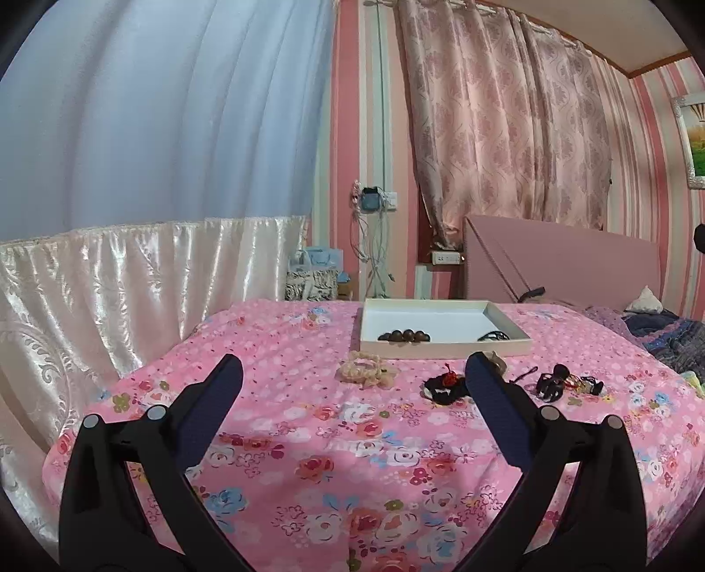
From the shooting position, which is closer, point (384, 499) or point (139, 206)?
point (384, 499)

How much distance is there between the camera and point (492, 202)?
1268 mm

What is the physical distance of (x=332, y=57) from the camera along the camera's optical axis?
1.13 meters

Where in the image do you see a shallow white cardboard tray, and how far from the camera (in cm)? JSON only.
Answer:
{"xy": [445, 350], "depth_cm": 43.8}

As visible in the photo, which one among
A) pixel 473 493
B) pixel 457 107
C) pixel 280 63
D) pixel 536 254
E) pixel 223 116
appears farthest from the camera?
pixel 536 254

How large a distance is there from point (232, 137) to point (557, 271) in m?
1.60

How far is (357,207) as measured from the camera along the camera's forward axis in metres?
1.33

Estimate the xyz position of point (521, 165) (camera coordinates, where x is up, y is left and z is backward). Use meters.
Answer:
(0.633, -0.928, -1.177)

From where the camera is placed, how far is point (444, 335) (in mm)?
532

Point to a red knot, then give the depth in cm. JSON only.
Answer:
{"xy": [450, 377], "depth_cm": 34.8}

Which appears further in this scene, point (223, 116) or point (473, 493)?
point (223, 116)

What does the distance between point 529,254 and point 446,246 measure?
0.47m

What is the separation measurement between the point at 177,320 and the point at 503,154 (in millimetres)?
1531

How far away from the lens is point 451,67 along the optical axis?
40.47 inches

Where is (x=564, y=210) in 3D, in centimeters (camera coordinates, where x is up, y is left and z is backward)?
(43.1, -128.1, -123.0)

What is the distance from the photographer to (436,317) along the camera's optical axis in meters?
0.64

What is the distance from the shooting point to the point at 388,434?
27.0cm

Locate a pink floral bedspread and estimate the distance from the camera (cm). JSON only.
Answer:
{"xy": [352, 462], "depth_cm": 22.9}

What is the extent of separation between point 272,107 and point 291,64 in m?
0.20

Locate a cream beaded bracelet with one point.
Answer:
[366,373]

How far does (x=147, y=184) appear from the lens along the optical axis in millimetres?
334
